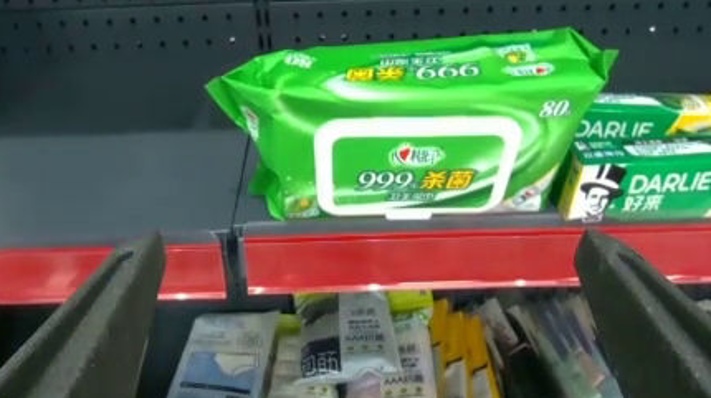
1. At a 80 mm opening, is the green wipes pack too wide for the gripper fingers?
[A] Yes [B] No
[A]
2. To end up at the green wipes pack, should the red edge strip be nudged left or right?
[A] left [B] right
[B]
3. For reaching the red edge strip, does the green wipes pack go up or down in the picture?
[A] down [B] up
[A]
